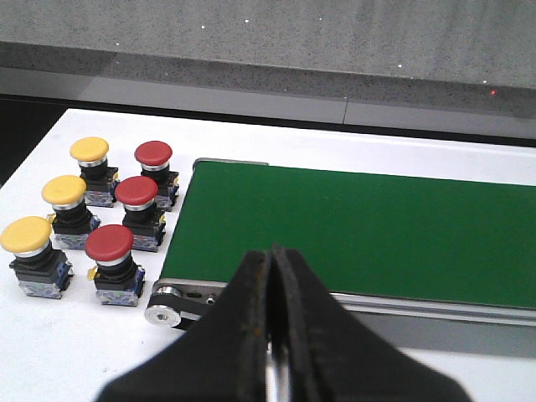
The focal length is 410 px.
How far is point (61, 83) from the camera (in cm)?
60.1
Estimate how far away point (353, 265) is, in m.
0.340
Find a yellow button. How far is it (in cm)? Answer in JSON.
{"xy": [27, 234], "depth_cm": 34.1}
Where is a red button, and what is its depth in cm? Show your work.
Pixel: (109, 242)
Endpoints: (85, 242), (132, 242)
Apparent size = 132 - 85 = 47 px
True size: about 3.7 cm
Depth = focal length * true size / apparent size = 410 * 3.7 / 47 = 32.3 cm
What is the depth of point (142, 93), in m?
0.600
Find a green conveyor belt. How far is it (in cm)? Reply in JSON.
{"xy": [395, 236], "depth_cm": 36.6}
